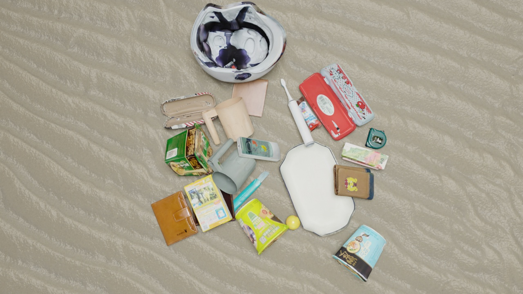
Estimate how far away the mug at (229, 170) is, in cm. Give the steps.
Endpoints: (253, 158), (222, 191)
True size: about 12.2 cm
Size in pixels = sqrt((253 - 222)^2 + (191 - 158)^2) = 45 px
Focal length: about 370 px
Distance from the camera = focal length * true size / size in pixels = 370 * 12.2 / 45 = 100.3 cm
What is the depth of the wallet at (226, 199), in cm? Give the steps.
Endpoints: (194, 216), (235, 216)
True size: about 11.6 cm
Size in pixels = 235 - 194 = 41 px
Distance from the camera = focal length * true size / size in pixels = 370 * 11.6 / 41 = 104.7 cm
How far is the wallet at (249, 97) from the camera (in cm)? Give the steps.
Endpoints: (258, 79), (258, 116)
True size: about 11.3 cm
Size in pixels = 116 - 79 = 37 px
Distance from the camera = focal length * true size / size in pixels = 370 * 11.3 / 37 = 113.0 cm
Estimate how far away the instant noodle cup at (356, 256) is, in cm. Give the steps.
Endpoints: (377, 232), (348, 270)
True size: about 12.8 cm
Size in pixels = sqrt((377 - 348)^2 + (270 - 232)^2) = 48 px
Distance from the camera = focal length * true size / size in pixels = 370 * 12.8 / 48 = 98.7 cm
